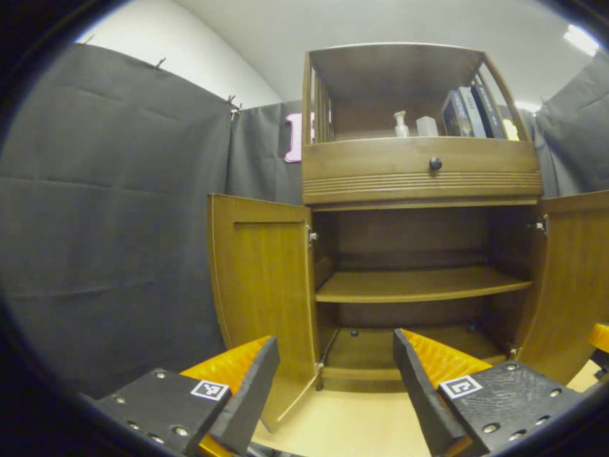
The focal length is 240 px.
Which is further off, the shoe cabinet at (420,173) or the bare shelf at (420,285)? The bare shelf.
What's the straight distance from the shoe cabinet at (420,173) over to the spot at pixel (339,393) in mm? ~673 millimetres.
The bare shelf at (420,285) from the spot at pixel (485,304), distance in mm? ~472 millimetres.
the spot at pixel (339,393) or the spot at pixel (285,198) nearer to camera The spot at pixel (339,393).
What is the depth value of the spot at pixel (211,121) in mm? ~1159 millimetres.
